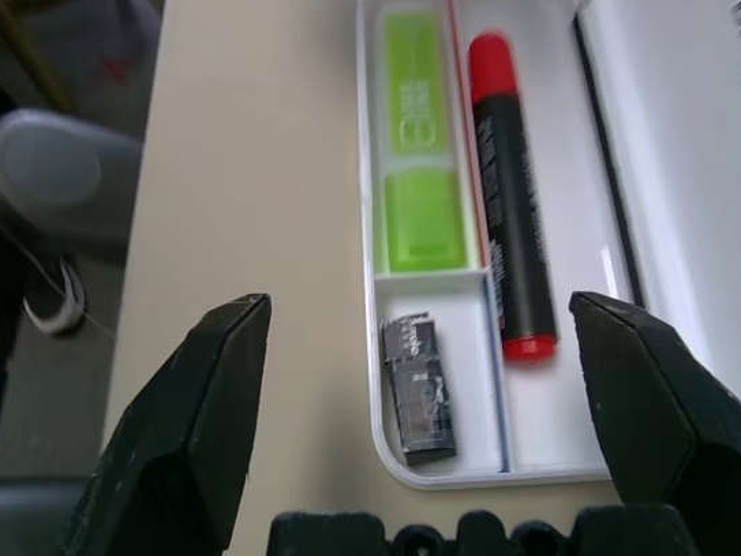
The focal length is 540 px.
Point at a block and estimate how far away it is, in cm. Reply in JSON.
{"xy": [419, 392], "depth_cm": 15.4}
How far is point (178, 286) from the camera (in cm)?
18.5
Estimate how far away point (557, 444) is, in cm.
15.6
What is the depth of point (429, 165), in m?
0.18
